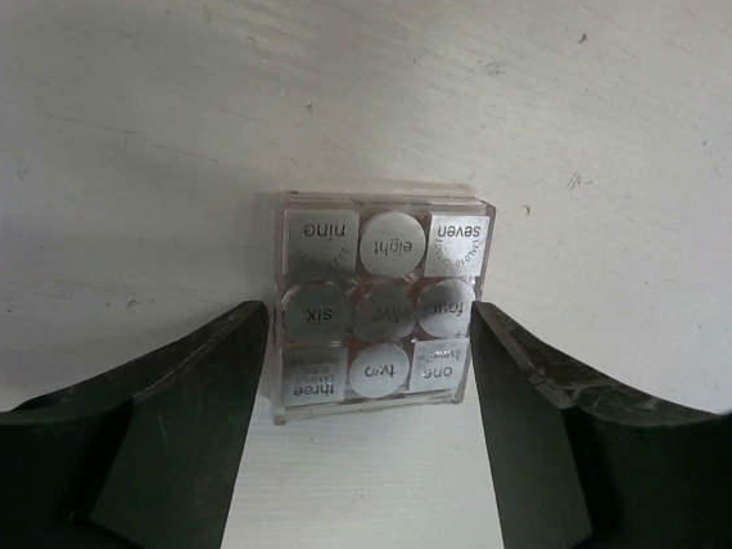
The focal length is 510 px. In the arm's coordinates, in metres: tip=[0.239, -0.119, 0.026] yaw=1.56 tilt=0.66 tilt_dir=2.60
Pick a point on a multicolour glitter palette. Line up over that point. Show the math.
Multicolour glitter palette: pixel (380, 275)
Where the gripper would land: (365, 312)
Error right in the image ≈ 0.004 m
Error up in the image ≈ 0.012 m
Image right, in the arm's axes = (cos(yaw), sin(yaw)) = (cos(1.56), sin(1.56)) = (0.011, 1.000)
Image up, in the arm's axes = (-sin(yaw), cos(yaw)) = (-1.000, 0.011)
Move = error right × image right + error up × image up = 0.004 × (0.011, 1.000) + 0.012 × (-1.000, 0.011) = (-0.012, 0.004) m
Goal = tip + move = (0.239, -0.119) + (-0.012, 0.004) = (0.227, -0.115) m
Distance to move = √((-0.012)² + 0.004²) = 0.013 m
Lined up to begin with (within 0.02 m)? 0.013 < 0.02, so yes
